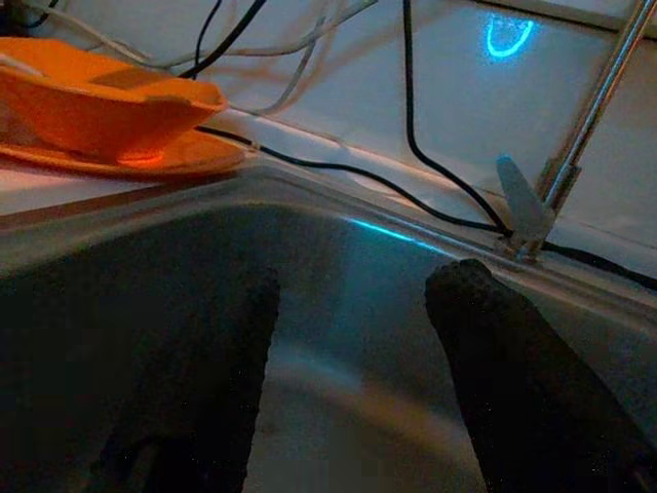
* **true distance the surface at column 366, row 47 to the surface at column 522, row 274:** 254 millimeters.
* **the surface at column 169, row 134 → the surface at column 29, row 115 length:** 86 millimeters.
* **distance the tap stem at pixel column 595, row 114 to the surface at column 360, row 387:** 298 millimeters.
